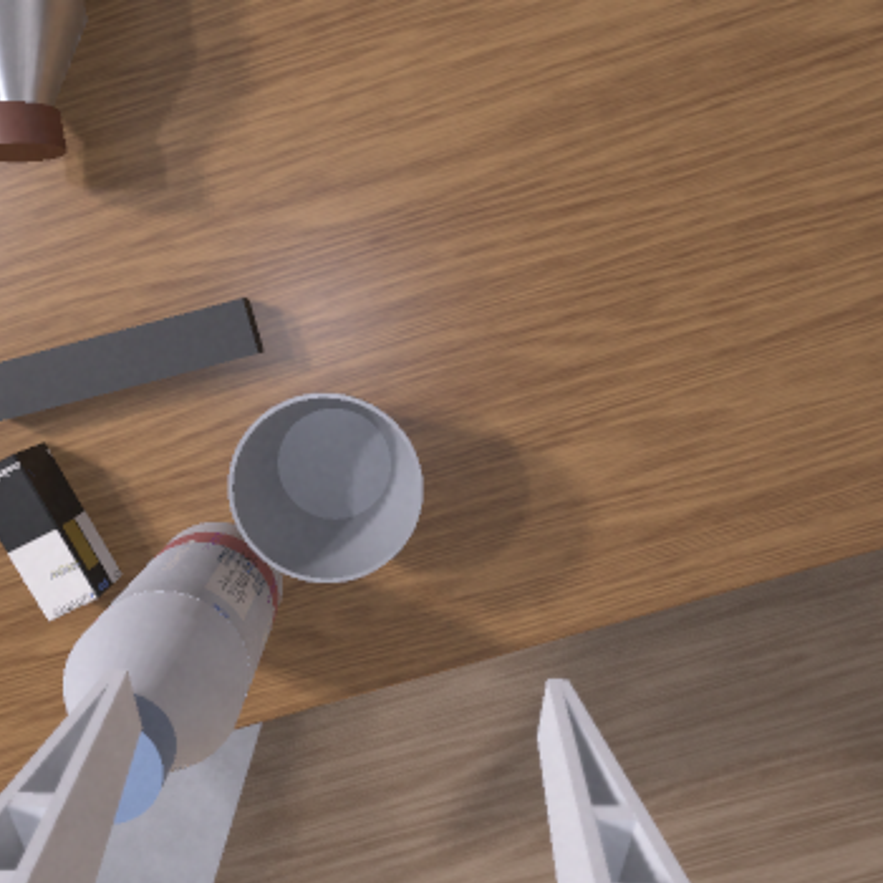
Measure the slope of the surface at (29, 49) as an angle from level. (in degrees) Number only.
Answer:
54
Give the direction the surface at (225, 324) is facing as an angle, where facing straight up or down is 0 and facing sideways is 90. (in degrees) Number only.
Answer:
0
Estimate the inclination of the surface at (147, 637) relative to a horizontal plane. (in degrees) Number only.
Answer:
62
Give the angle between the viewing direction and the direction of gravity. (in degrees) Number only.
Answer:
10
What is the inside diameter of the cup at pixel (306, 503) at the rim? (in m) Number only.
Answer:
0.06
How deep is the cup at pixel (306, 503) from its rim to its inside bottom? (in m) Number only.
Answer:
0.05
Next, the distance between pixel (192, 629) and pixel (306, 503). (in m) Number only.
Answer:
0.10
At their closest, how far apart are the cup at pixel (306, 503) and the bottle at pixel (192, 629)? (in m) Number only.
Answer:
0.01
